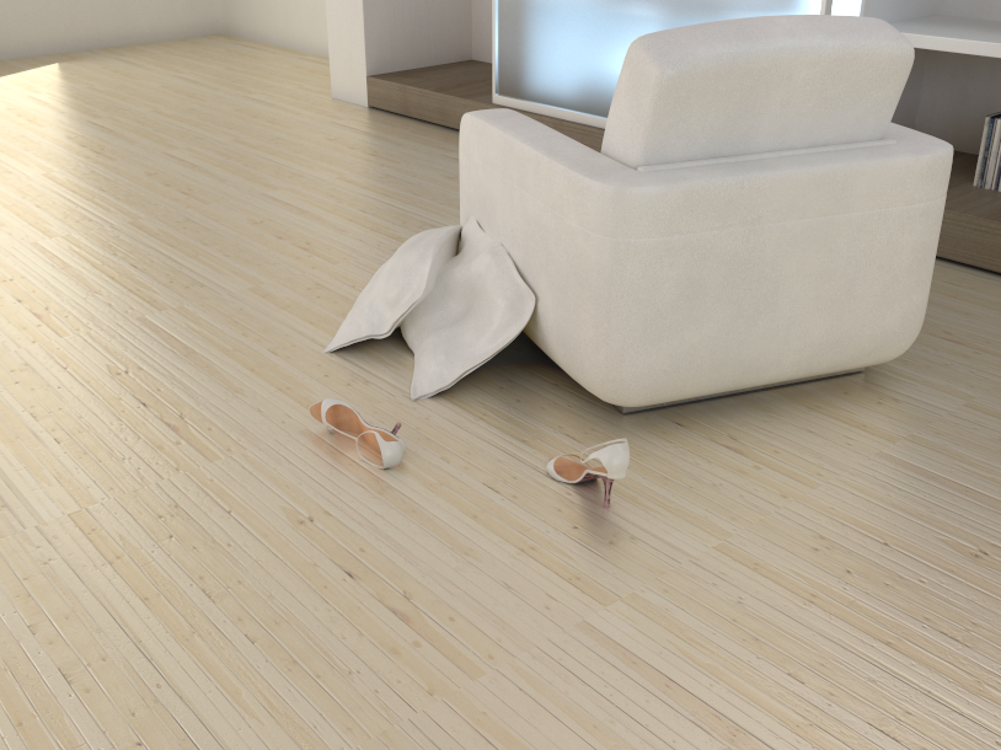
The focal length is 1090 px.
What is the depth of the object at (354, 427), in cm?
243.5
